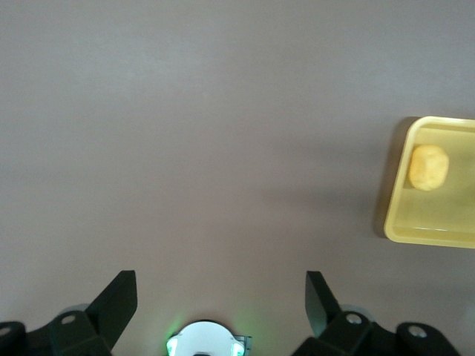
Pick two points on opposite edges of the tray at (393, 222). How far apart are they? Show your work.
Physical span: about 26.4 cm
Edges: (423, 244), (434, 116)
Span in the image = sqrt((434 - 423)^2 + (244 - 116)^2) = 128 px
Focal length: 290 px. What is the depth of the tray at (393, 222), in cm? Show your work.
Distance = focal length * physical span / span in the image = 290 * 26.4 / 128 = 59.8 cm
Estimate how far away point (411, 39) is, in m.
0.514
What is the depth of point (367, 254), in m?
0.631
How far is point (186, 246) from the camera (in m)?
0.638
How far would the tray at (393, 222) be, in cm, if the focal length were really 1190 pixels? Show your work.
Distance = focal length * physical span / span in the image = 1190 * 26.4 / 128 = 245.4 cm
